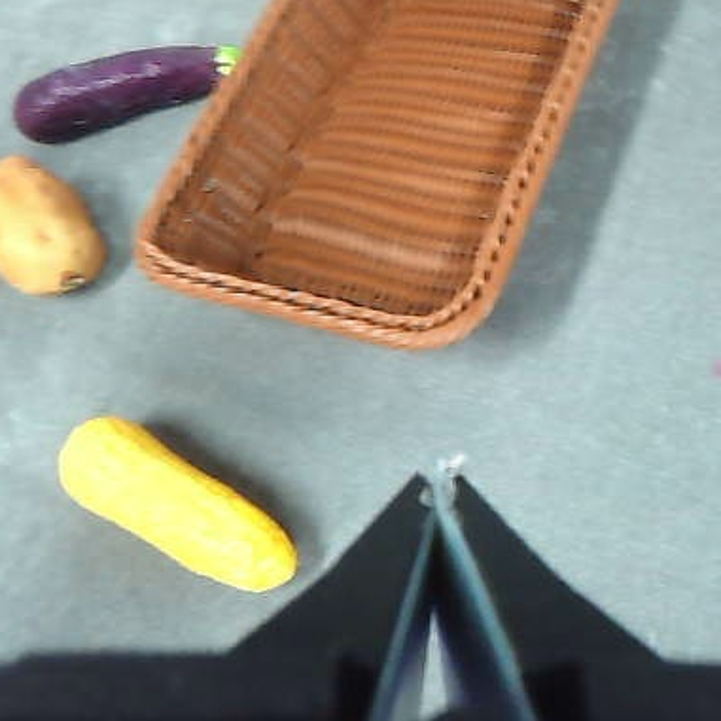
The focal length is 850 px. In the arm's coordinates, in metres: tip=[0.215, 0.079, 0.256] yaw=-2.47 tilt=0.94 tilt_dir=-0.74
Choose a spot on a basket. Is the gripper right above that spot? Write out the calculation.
Basket: at (398, 103)
Where the gripper would land: (575, 715)
Gap right in the picture ≈ -0.077 m
Gap up in the picture ≈ 0.331 m
Picture right, in the arm's axes = (cos(yaw), sin(yaw)) = (cos(-2.47), sin(-2.47)) = (-0.783, -0.622)
Picture up, in the arm's axes = (-sin(yaw), cos(yaw)) = (0.622, -0.783)
Move = gap right * picture right + gap up * picture up = -0.077 * (-0.783, -0.622) + 0.331 * (0.622, -0.783) = (0.266, -0.211) m
New position = tip + move = (0.215, 0.079) + (0.266, -0.211) = (0.481, -0.132) m
Distance to move = sqrt(0.266^2 + (-0.211)^2) = 0.340 m
Lined up (within 0.02 m)? 0.340 >= 0.02, so no
